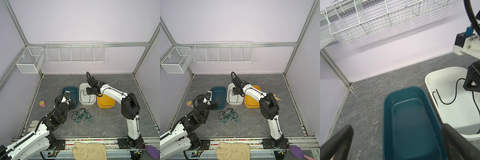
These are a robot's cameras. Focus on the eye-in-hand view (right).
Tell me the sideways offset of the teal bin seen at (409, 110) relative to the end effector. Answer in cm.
Roughly 6.2 cm to the right for the teal bin seen at (409, 110).

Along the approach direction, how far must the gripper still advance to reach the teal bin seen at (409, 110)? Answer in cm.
About 20.8 cm, forward only.

